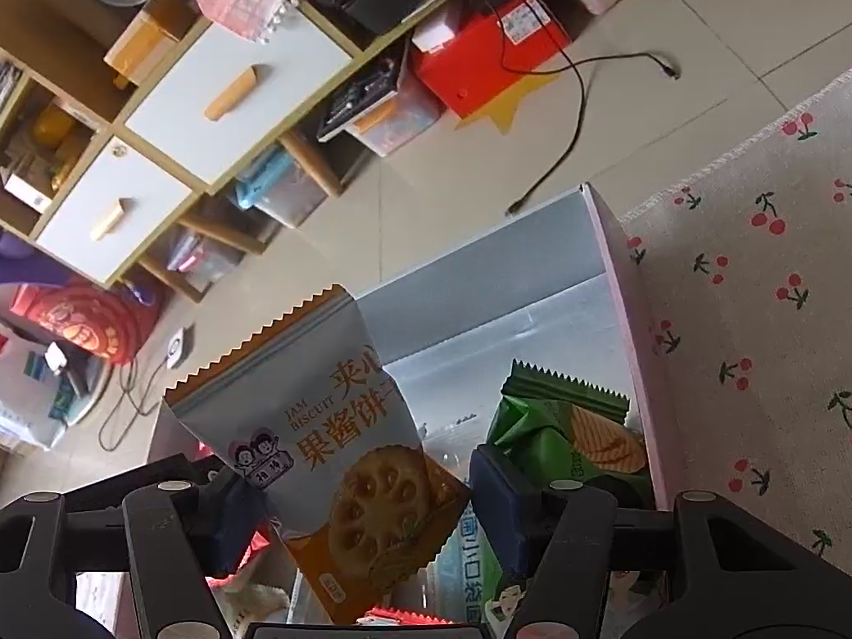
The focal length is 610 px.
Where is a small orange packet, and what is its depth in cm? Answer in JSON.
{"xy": [301, 410], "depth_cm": 11.8}
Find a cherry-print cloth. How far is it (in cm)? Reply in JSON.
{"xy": [834, 280], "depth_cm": 15.1}
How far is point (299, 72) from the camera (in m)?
0.892
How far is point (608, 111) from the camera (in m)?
0.721
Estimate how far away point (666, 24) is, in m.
0.713
